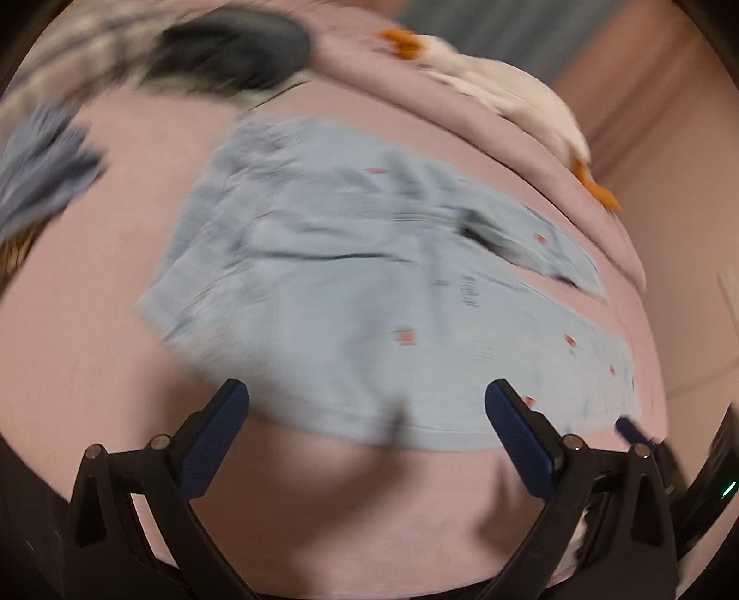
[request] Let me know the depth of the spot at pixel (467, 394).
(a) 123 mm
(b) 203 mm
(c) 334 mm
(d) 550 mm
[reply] b
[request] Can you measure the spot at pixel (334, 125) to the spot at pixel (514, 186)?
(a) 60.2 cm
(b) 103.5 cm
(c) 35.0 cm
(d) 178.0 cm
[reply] c
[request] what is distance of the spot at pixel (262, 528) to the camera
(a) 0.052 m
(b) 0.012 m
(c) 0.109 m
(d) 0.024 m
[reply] c
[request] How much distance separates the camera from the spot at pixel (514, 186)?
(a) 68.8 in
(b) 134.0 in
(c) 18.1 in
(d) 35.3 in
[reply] c
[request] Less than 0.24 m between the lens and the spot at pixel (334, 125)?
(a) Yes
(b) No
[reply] b
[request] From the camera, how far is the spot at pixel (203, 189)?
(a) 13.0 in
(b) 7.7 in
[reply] b
